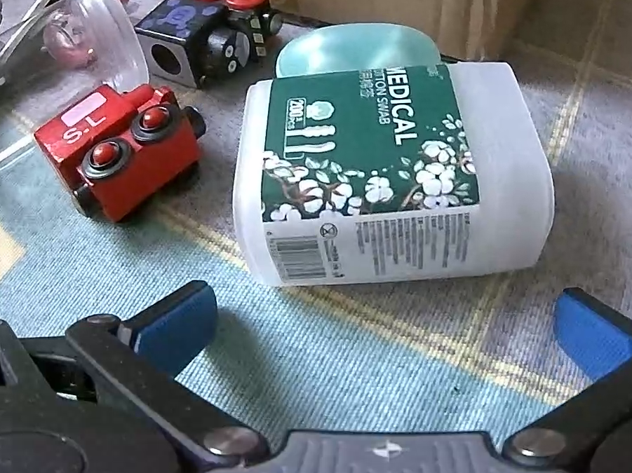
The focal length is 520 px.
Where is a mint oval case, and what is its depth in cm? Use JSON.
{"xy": [355, 45], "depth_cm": 16.7}
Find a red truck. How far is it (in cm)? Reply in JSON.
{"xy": [123, 150], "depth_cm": 15.2}
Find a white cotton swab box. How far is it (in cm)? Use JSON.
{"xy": [391, 171], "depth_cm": 13.1}
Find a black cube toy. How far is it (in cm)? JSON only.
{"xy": [209, 34], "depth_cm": 20.2}
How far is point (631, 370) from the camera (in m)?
0.071
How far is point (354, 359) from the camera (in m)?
0.140
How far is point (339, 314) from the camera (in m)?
0.149
